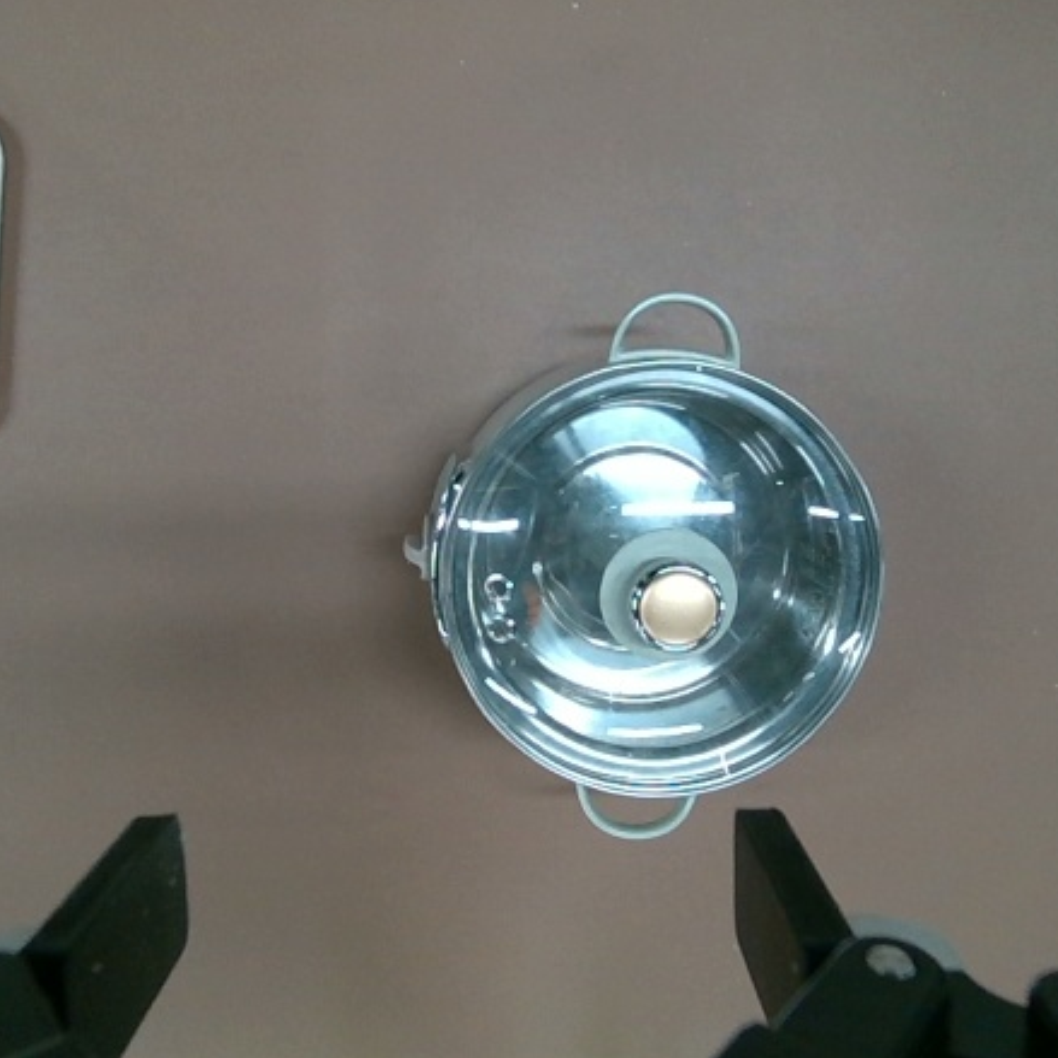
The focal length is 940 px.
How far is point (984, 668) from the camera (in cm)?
65.3
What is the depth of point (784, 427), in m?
0.514
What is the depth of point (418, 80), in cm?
60.4
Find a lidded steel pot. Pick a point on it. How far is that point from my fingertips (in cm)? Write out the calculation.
Where the fingertips would meet: at (460, 827), depth ≈ 16.4 cm
Lidded steel pot: at (656, 596), depth ≈ 45.6 cm
Ahead = object depth − fingertip depth = 45.6 − 16.4 = 29.2 cm
Right of the fingertips ≈ 7.7 cm
Down from the fingertips ≈ -0.7 cm
Distance = √(ahead² + right² + down²) = √(29.2² + 7.7² + (-0.7)²) = 30.2 cm
